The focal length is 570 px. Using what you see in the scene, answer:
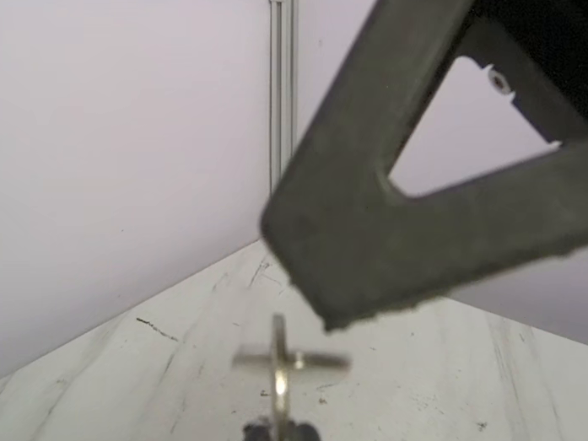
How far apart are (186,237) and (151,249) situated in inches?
2.46

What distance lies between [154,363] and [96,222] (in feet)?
0.548

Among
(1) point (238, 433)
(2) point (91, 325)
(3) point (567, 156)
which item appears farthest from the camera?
(2) point (91, 325)

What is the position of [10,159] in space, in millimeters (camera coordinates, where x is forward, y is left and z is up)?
(563, 284, 59)

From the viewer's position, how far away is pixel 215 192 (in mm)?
822

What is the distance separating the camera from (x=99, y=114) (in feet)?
2.078

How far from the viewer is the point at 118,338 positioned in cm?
65.8

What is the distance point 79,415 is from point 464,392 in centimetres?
36.7

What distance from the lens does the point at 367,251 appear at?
6.6 cm

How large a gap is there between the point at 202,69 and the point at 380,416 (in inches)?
17.71

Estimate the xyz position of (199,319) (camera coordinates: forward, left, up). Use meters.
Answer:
(0.694, 0.113, -0.105)

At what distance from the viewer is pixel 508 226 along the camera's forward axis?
63mm

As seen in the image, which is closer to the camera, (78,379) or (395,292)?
(395,292)

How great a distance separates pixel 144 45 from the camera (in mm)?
660

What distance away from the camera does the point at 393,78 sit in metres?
0.065

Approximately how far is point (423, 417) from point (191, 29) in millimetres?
497

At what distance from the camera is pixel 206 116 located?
771mm

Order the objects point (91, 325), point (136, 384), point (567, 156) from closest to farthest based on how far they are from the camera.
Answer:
point (567, 156), point (136, 384), point (91, 325)

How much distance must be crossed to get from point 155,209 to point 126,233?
0.050 m

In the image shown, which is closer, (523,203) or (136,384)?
(523,203)

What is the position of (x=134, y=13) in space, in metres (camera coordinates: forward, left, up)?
(0.635, 0.187, 0.227)

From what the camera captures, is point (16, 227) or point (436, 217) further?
point (16, 227)

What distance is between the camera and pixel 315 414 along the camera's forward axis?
0.559m
